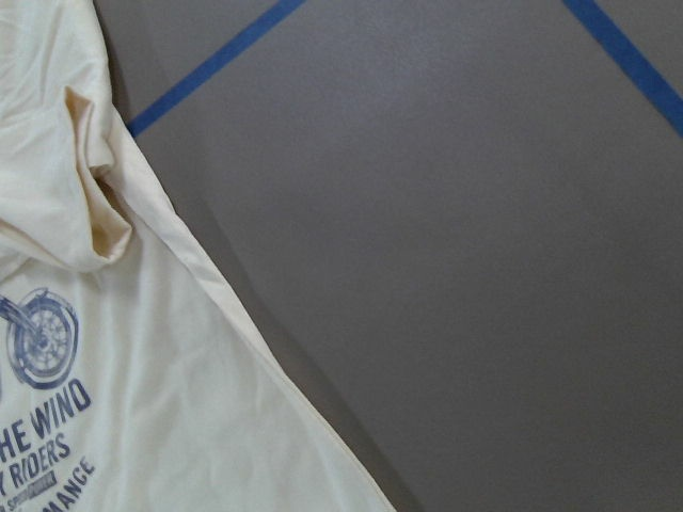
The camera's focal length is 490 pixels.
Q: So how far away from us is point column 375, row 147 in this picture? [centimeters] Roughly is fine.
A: roughly 23 cm
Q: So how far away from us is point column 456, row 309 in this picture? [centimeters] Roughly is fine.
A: roughly 22 cm
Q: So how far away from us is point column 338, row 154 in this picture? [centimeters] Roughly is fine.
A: roughly 24 cm
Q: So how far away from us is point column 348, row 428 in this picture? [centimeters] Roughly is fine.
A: roughly 22 cm
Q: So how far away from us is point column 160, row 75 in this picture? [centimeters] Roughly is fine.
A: roughly 27 cm
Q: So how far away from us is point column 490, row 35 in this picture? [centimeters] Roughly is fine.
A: roughly 22 cm
